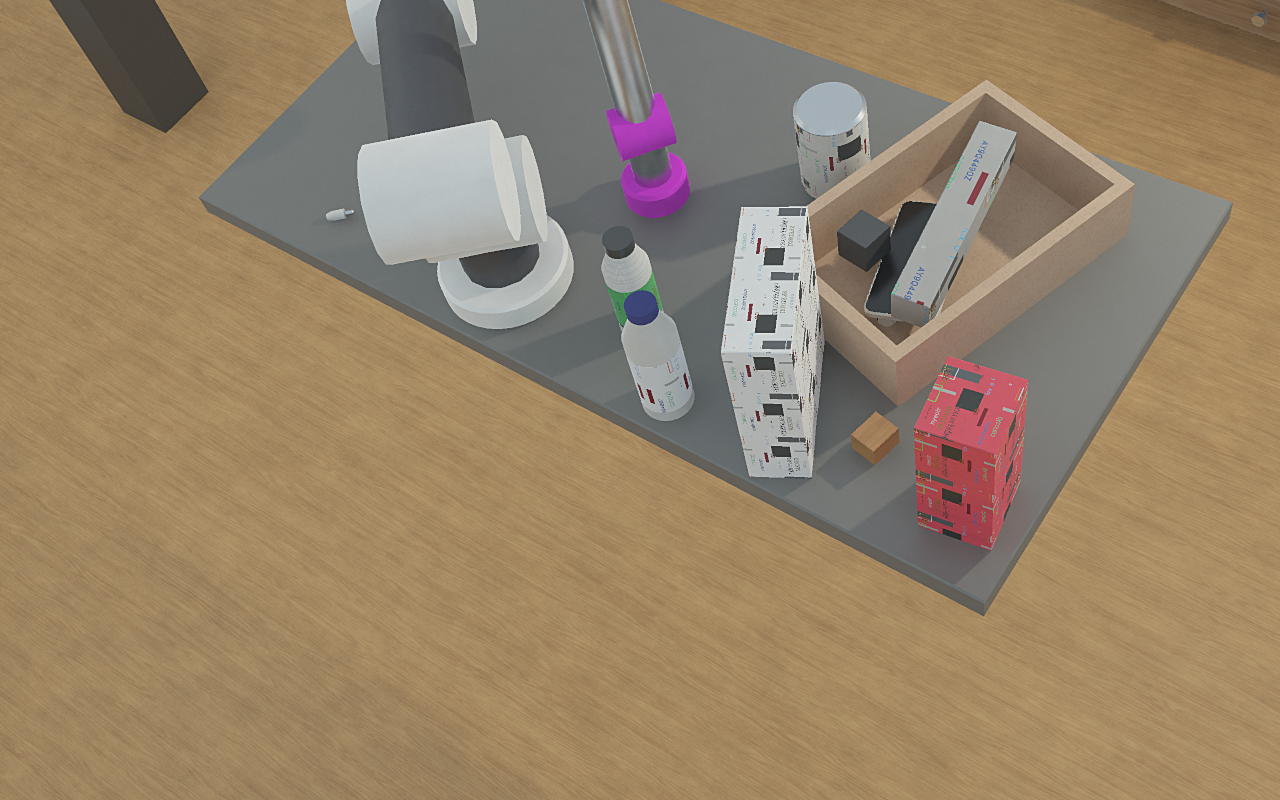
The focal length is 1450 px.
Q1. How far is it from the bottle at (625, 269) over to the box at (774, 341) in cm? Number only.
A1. 25

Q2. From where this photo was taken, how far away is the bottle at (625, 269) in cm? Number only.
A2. 139

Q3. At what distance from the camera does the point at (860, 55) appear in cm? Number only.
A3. 292

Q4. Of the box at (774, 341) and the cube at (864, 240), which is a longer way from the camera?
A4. cube

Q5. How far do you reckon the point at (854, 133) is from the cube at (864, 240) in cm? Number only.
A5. 12

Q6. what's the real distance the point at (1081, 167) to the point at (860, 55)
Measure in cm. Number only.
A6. 158

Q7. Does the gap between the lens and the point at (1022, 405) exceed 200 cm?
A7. no

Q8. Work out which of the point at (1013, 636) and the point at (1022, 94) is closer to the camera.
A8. point at (1013, 636)

